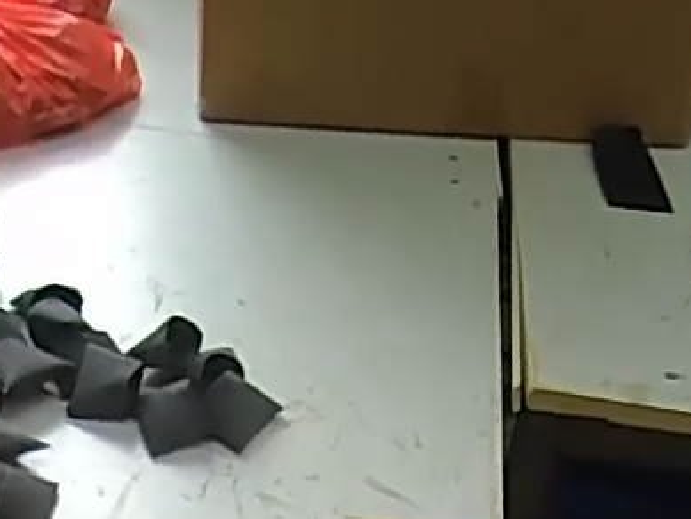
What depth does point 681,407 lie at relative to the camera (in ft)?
2.207

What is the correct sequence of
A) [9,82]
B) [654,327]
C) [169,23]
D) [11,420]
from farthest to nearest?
1. [169,23]
2. [9,82]
3. [654,327]
4. [11,420]

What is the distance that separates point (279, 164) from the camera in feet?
3.257

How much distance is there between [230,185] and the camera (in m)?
0.996

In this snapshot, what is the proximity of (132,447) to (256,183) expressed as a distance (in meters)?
0.434

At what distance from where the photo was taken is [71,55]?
92.6 centimetres

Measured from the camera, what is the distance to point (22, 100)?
894 millimetres

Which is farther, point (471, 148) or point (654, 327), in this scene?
point (471, 148)

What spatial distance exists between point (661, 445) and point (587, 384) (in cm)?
7.0

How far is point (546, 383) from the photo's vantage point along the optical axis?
0.677m

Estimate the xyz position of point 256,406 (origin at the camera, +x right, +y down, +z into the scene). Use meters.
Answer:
(-0.052, 0.085, 0.628)

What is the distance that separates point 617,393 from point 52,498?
0.345 metres

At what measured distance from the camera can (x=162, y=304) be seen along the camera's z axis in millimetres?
711

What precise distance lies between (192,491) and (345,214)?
0.494m

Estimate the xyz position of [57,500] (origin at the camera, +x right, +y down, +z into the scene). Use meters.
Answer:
(-0.149, 0.125, 0.559)

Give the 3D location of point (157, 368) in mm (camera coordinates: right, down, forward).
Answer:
(-110, 64, 635)

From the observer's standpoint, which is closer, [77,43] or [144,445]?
[144,445]

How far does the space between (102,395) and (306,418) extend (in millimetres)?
119

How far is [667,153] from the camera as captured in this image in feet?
3.221

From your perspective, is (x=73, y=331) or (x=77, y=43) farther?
(x=77, y=43)

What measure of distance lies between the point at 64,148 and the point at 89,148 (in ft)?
0.071

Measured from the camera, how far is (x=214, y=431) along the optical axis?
1.983 feet

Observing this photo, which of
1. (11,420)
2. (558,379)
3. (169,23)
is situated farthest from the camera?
(169,23)
